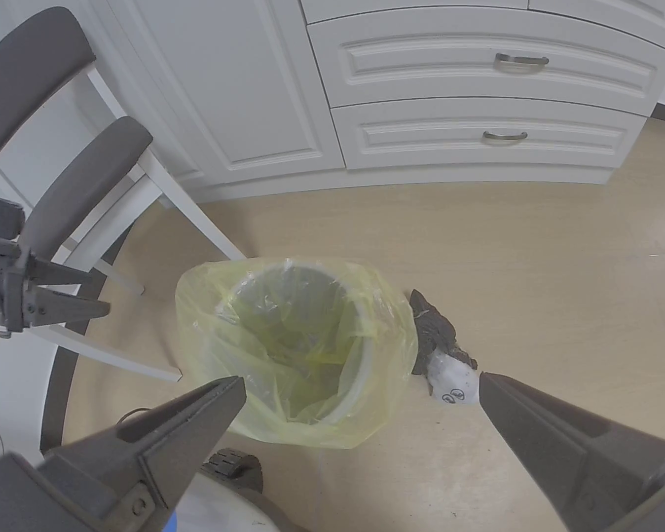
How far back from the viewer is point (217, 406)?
0.077 m

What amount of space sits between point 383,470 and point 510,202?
685mm

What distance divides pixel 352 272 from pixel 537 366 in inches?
16.43

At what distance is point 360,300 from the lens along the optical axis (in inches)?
11.64

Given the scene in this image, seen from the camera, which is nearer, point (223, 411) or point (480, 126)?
point (223, 411)

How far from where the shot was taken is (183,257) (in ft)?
2.572

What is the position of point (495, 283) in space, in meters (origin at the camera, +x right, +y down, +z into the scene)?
(0.351, 0.041, 0.488)

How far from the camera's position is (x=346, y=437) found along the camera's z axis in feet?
0.792

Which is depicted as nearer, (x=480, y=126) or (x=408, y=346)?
(x=408, y=346)

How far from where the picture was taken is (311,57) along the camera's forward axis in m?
0.406

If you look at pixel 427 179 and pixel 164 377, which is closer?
pixel 164 377

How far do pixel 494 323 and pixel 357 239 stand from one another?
372mm

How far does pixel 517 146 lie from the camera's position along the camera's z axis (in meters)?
0.485

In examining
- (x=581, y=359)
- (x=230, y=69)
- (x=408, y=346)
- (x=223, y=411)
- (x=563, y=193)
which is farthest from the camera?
(x=563, y=193)

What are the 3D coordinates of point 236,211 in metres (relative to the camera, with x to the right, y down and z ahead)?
(-0.324, -0.179, 0.822)

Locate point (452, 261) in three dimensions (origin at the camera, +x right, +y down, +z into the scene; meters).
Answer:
(0.273, -0.009, 0.542)

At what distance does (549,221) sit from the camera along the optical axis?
1.676ft

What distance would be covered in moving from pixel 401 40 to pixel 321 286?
0.452 m

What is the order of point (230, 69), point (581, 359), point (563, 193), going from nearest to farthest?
1. point (581, 359)
2. point (230, 69)
3. point (563, 193)

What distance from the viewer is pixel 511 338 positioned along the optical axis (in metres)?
0.427

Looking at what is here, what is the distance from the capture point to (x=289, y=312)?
0.368 meters

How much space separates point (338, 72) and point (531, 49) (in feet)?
1.251

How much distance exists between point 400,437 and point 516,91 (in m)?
0.717
